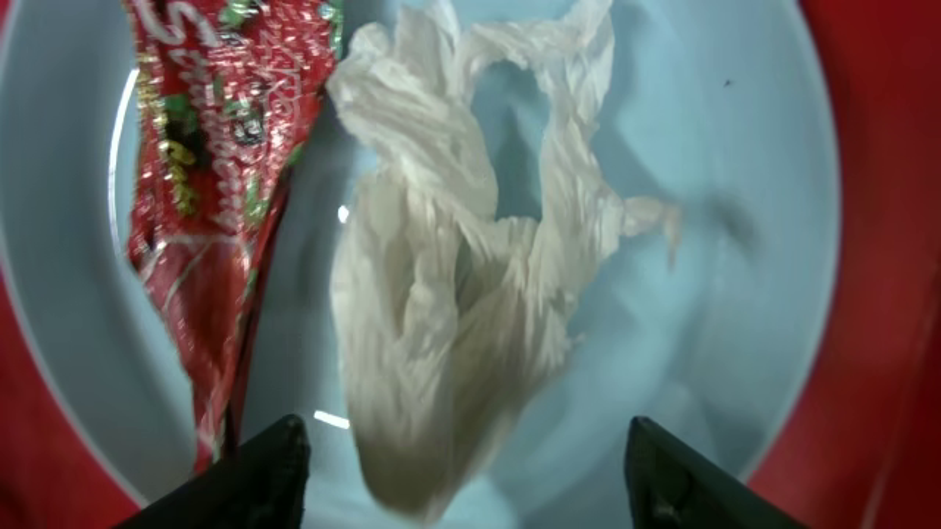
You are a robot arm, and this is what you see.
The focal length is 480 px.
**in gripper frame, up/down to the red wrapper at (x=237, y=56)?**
Up by 6.9 centimetres.

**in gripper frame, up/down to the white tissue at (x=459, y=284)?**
Up by 2.4 centimetres.

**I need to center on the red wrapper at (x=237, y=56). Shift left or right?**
Left.

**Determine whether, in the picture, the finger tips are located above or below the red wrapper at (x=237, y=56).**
Below.

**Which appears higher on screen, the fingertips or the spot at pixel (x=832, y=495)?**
The fingertips.

